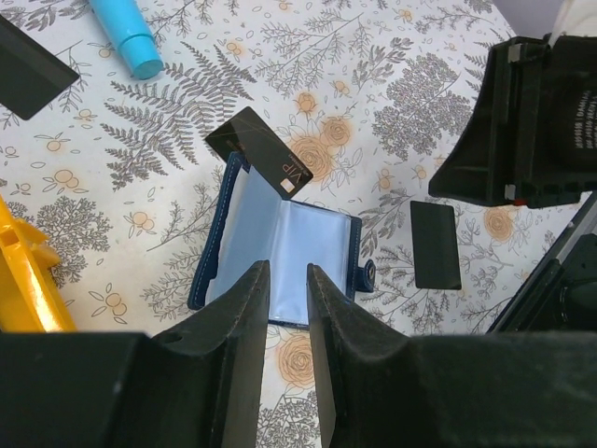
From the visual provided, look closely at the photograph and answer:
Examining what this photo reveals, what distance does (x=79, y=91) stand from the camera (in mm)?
277

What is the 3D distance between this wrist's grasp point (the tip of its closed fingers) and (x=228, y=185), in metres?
0.101

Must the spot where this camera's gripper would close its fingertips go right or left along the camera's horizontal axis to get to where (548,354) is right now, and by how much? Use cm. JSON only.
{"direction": "right", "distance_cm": 2.5}

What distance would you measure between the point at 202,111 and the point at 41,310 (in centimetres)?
19.7

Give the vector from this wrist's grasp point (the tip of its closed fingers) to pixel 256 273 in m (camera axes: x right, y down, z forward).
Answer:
(-0.010, -0.002, -0.026)

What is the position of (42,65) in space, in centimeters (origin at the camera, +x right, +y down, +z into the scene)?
(-18.8, -12.1, 27.2)

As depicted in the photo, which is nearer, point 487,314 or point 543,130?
point 543,130

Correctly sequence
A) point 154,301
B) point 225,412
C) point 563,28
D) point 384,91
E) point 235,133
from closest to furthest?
1. point 225,412
2. point 563,28
3. point 154,301
4. point 235,133
5. point 384,91

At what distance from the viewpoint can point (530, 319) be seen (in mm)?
371

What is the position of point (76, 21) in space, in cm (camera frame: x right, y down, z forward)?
(-17.1, -16.4, 28.8)

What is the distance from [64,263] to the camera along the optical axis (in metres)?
0.248

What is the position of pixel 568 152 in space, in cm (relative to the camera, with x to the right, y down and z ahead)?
(15.3, -4.1, 20.0)

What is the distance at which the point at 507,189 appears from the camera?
22.3cm

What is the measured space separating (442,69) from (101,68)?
353mm

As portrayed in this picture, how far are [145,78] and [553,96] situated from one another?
284mm

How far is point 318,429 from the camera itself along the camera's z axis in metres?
0.278

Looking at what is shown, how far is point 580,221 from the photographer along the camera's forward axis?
43.6 centimetres

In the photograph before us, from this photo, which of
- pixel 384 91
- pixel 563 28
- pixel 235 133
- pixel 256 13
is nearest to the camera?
pixel 563 28

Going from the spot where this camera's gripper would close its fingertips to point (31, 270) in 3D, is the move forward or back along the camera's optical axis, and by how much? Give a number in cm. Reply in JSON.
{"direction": "forward", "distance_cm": 2.4}

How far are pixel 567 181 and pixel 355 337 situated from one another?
0.719 ft

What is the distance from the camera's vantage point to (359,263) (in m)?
0.323

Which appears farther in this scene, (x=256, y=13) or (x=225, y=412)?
(x=256, y=13)

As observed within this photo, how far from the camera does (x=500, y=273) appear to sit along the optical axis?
0.374 m

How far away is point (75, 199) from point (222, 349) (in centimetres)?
24.4

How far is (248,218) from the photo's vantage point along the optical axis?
9.59 inches

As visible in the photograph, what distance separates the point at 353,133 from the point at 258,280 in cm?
26.5

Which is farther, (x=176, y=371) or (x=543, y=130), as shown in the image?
(x=543, y=130)
